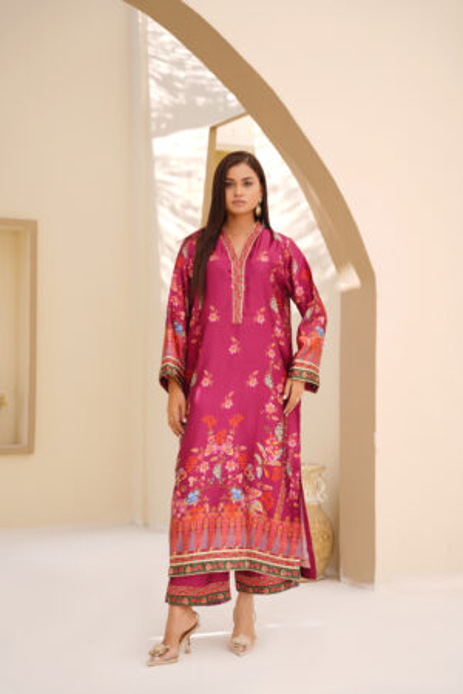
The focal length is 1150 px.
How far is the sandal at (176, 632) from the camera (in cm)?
387.4
